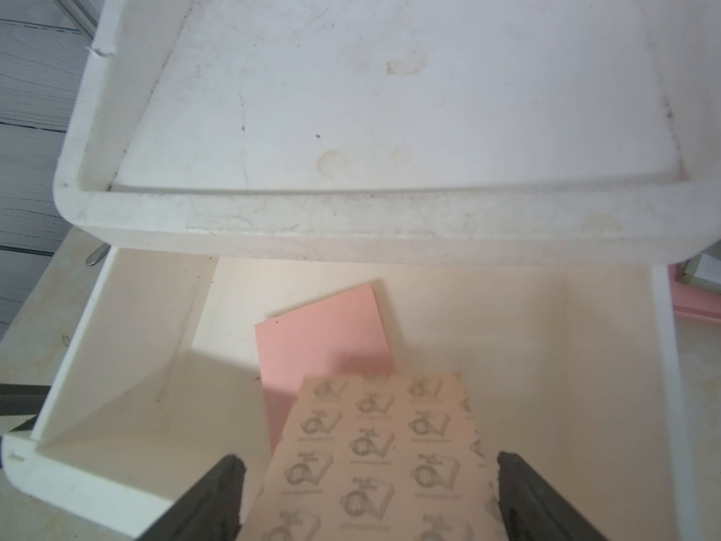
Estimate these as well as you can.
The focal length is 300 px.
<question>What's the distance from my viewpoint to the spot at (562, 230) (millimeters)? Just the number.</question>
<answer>90</answer>
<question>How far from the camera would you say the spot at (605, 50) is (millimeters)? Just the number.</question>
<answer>115</answer>
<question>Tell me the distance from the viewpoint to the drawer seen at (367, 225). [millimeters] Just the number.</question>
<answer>104</answer>
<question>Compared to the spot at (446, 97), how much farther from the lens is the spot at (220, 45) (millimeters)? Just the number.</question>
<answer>43</answer>
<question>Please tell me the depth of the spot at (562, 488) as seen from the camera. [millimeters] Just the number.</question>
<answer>143</answer>
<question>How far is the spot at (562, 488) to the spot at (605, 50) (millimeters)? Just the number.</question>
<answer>182</answer>
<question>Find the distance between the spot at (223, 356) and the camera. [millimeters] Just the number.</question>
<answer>195</answer>
